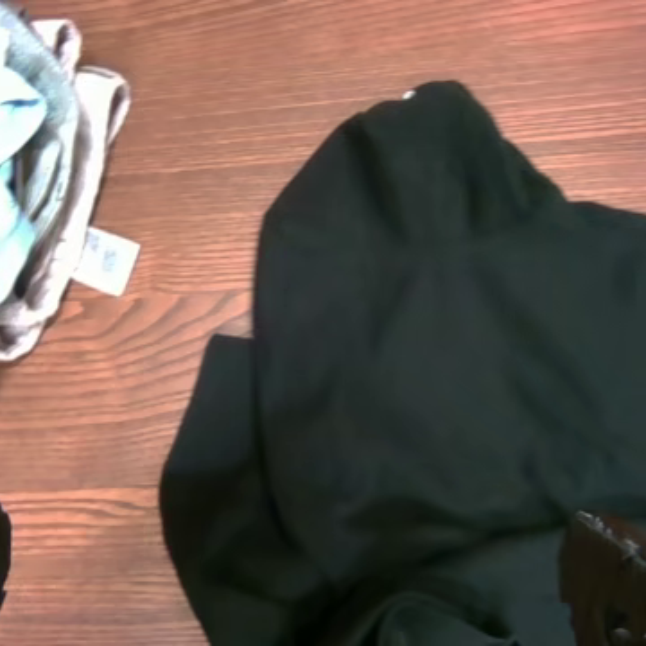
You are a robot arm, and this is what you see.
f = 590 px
[request] Ignore everything else; how wide is the white tag at (x=110, y=253)?
[reply] 0.035m wide.
